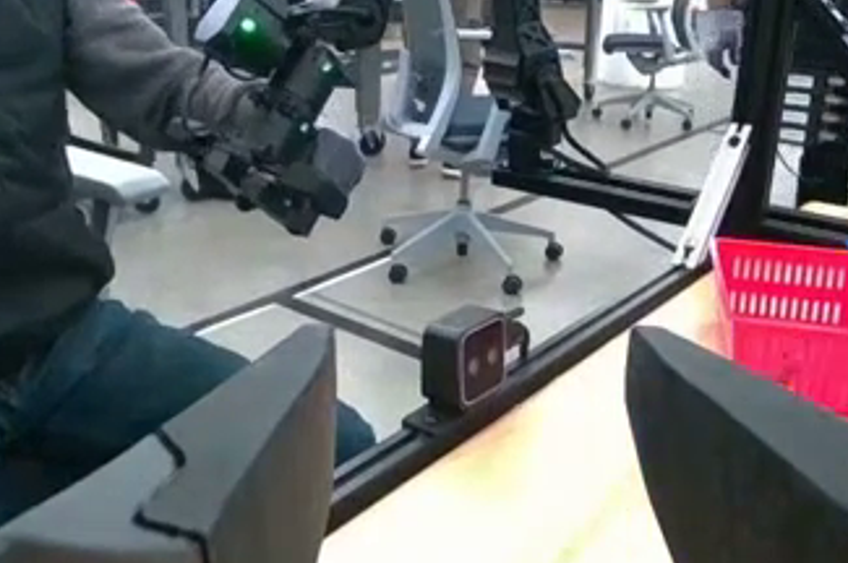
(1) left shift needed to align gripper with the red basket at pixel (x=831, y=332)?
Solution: No.
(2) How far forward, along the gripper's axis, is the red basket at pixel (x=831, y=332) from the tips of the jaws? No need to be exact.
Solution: 13 in.
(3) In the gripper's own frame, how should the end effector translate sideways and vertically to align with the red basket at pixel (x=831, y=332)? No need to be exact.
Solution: 9 in right, 7 in down.
